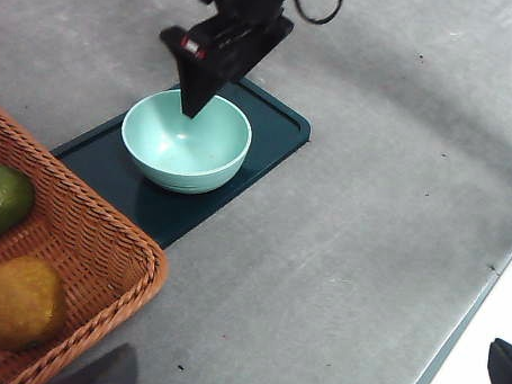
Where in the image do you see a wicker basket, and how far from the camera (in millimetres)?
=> (93, 255), 436 millimetres
